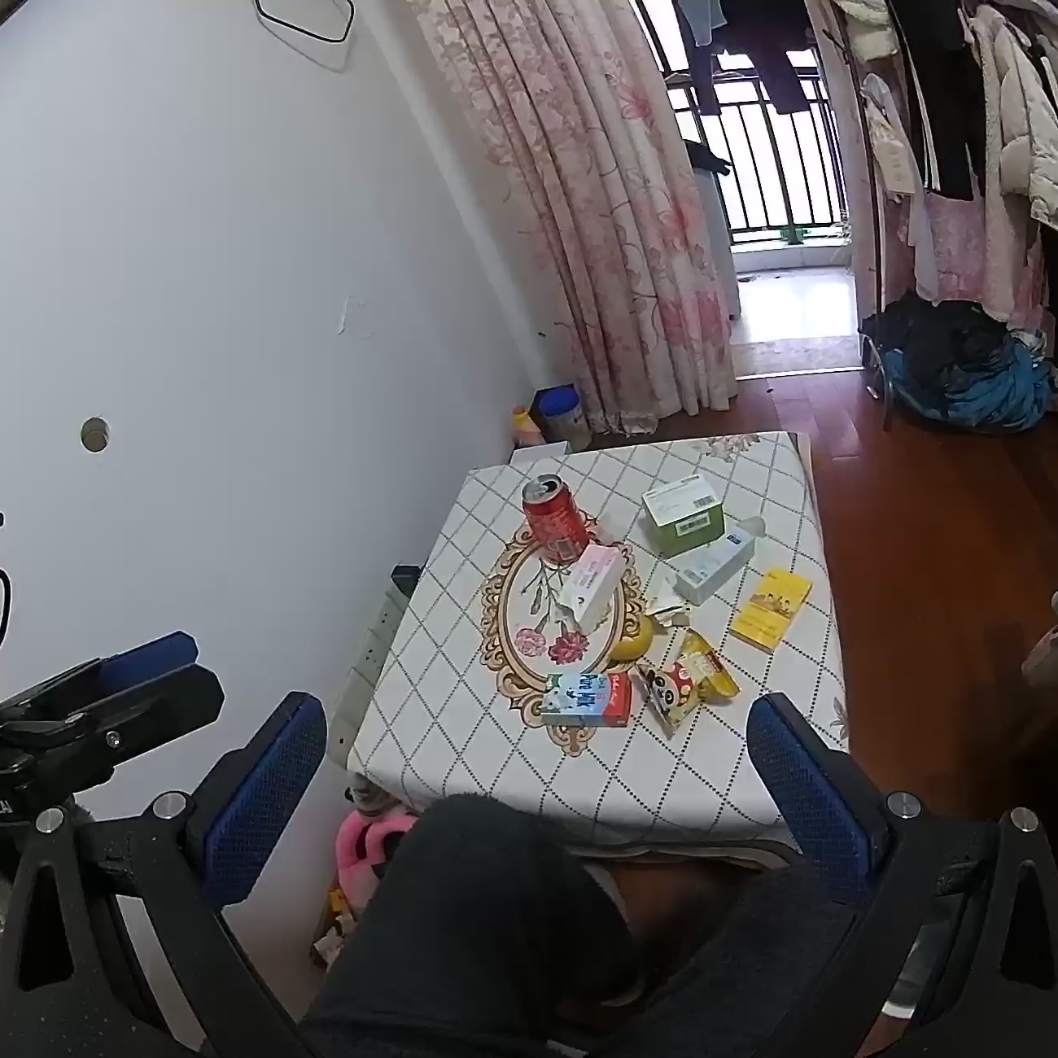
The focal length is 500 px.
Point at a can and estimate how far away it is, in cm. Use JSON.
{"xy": [551, 512], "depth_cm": 61.1}
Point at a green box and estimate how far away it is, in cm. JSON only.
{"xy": [687, 516], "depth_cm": 57.3}
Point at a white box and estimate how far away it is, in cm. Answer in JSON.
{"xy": [705, 567], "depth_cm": 55.8}
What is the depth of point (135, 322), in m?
0.461
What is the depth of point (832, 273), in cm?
207.2
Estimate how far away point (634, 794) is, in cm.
43.0
